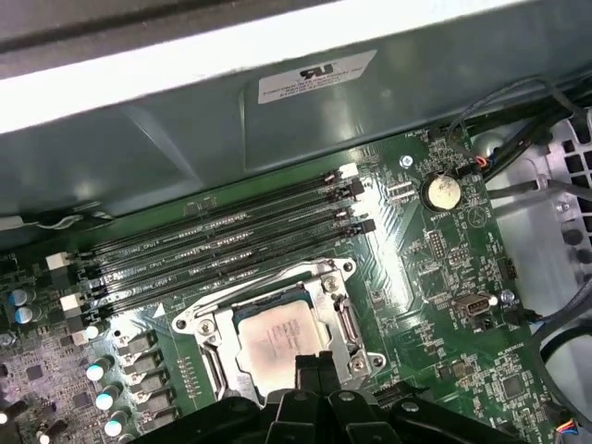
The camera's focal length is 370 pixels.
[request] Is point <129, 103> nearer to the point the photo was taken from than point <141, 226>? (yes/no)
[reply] yes
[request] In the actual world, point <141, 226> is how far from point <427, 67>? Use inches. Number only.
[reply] 6.0
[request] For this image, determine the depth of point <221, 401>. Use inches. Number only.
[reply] 4.1
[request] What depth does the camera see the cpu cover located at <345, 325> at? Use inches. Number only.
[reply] 7.8
